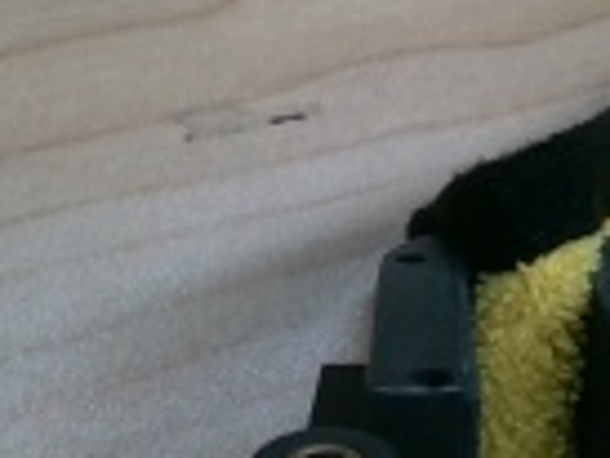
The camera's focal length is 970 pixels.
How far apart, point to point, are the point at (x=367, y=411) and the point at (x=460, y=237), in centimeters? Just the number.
2.8
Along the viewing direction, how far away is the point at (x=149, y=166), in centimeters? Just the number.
12.0
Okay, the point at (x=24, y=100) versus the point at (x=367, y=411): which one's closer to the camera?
point at (x=367, y=411)
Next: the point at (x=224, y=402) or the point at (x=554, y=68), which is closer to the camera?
point at (x=224, y=402)
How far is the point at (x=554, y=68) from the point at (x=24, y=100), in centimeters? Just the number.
7.8
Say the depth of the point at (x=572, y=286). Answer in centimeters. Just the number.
8.9
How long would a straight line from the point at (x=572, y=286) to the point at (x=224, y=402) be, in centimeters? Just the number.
4.0
